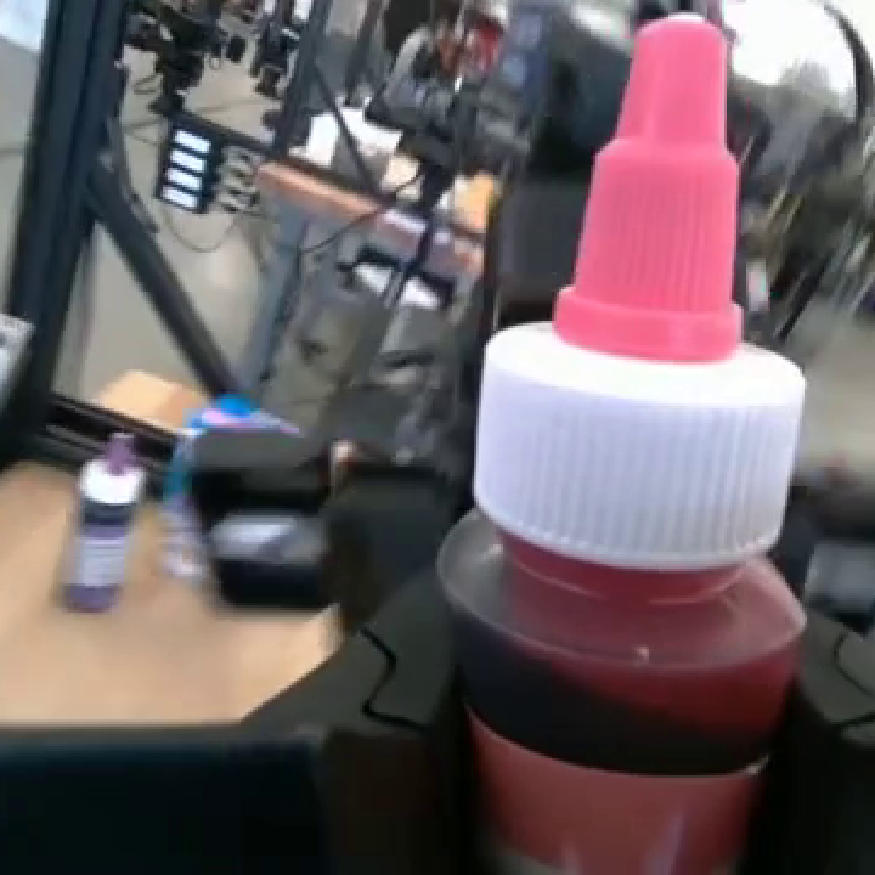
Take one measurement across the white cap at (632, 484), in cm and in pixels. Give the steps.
Actual span: about 1.5 cm
Opposite edges: (623, 567), (646, 359)
Apparent span = sqrt((646 - 623)^2 + (567 - 359)^2) = 209 px
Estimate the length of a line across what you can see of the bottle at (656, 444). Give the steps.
Actual span: about 2.4 cm
Opposite edges: (477, 444), (793, 444)
Apparent span = 793 - 477 = 316 px
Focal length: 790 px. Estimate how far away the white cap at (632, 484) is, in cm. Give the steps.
Distance from the camera = focal length * actual span / apparent span = 790 * 1.5 / 209 = 5.7 cm
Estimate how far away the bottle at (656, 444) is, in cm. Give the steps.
Distance from the camera = focal length * actual span / apparent span = 790 * 2.4 / 316 = 6.0 cm
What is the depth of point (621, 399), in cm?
5.5
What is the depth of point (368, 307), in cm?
319.2
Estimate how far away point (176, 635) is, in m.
0.502
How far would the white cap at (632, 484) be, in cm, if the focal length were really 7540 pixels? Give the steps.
Distance from the camera = focal length * actual span / apparent span = 7540 * 1.5 / 209 = 54.1 cm
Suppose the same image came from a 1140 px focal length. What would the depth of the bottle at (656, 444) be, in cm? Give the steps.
Distance from the camera = focal length * actual span / apparent span = 1140 * 2.4 / 316 = 8.7 cm
